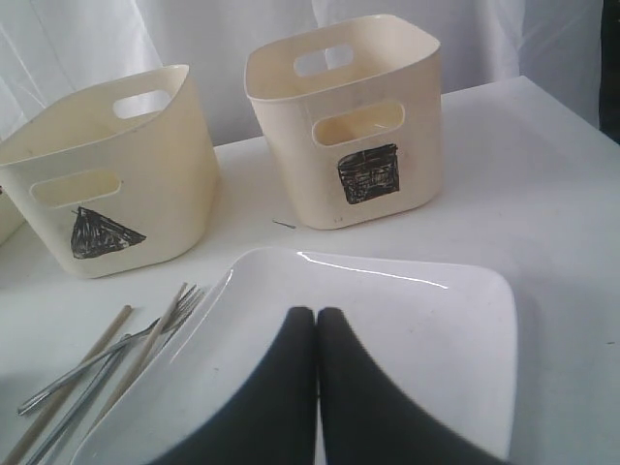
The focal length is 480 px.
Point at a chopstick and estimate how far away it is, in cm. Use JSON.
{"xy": [59, 397], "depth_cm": 33.0}
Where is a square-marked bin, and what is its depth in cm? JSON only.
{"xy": [352, 130], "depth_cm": 55.1}
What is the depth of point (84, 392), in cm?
32.7
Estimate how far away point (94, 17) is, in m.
0.685
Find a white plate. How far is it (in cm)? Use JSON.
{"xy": [436, 324], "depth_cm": 30.0}
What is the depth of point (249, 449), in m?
0.061
